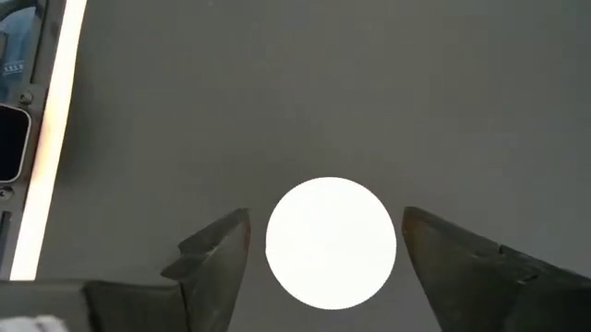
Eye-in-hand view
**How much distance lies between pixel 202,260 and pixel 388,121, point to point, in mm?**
139

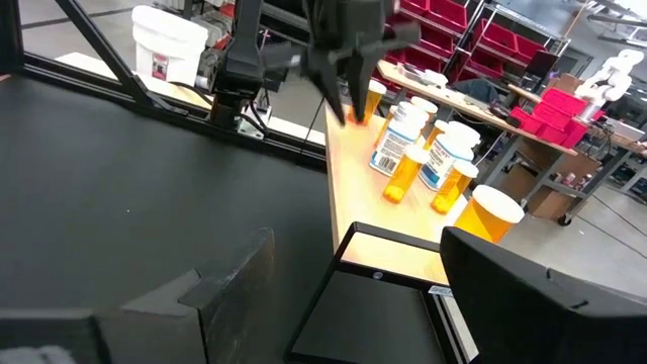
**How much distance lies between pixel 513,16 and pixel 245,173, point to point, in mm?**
4801

